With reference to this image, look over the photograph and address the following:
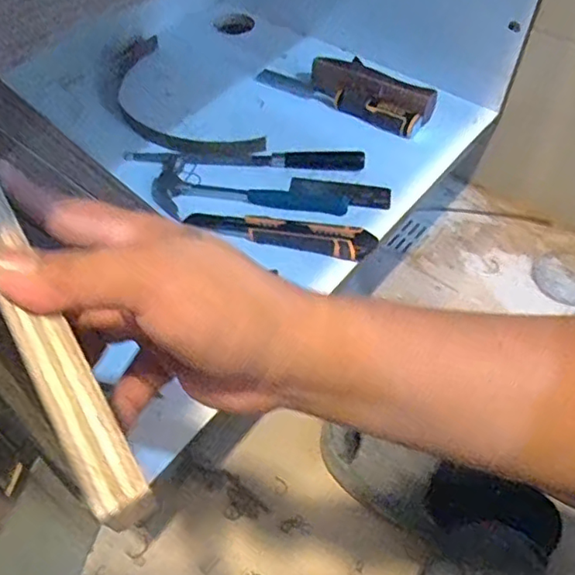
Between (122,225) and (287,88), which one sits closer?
(122,225)

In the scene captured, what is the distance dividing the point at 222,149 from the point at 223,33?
382 mm

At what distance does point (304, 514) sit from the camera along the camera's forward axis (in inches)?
26.96

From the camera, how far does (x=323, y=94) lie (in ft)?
2.96

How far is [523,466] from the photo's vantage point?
0.847 ft

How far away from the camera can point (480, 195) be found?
39.73 inches

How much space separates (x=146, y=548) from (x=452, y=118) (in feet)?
2.36

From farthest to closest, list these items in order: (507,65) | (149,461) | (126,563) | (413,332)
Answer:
(507,65) → (126,563) → (149,461) → (413,332)

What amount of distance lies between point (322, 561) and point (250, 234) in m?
0.39

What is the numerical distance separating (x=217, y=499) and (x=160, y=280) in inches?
21.07

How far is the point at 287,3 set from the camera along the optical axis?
107.2cm

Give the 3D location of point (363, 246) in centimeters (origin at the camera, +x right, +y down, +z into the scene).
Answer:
(9.3, -5.0, 70.9)

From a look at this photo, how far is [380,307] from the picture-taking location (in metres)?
0.26

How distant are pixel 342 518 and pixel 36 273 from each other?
563 millimetres

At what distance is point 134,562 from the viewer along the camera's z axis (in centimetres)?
64.3

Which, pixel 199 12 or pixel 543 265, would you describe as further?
pixel 199 12

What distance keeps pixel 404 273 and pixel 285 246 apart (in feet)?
0.89

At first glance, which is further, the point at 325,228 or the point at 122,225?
the point at 325,228

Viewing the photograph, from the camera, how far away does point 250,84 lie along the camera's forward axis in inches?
36.96

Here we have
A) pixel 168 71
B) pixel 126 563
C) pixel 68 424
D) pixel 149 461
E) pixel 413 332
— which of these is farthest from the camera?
pixel 168 71

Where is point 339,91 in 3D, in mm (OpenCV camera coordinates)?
(80, -299, 890)

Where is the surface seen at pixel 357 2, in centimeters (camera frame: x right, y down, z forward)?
(12.4, -50.2, 102.7)

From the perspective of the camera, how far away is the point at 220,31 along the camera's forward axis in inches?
42.36
